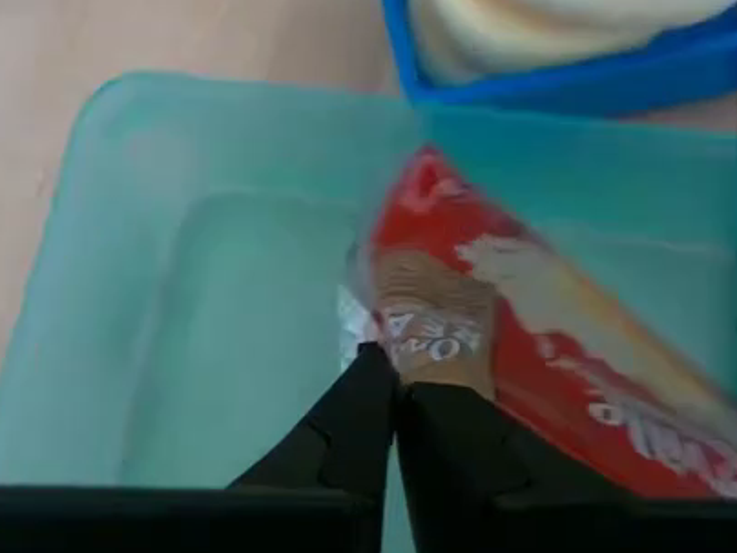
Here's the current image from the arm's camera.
A string stretched from pixel [203, 232] to the teal tray at [163, 300] would measure 3.1 cm.
Out of pixel [181, 541] and the teal tray at [163, 300], closest to the camera is pixel [181, 541].
Relative to the camera, pixel [203, 232] sits at a depth of 23.1 cm.
The estimated depth of pixel [345, 163] from the camera is 23.1 cm.
From pixel [181, 541] to pixel [217, 128] it is 22.2 cm.
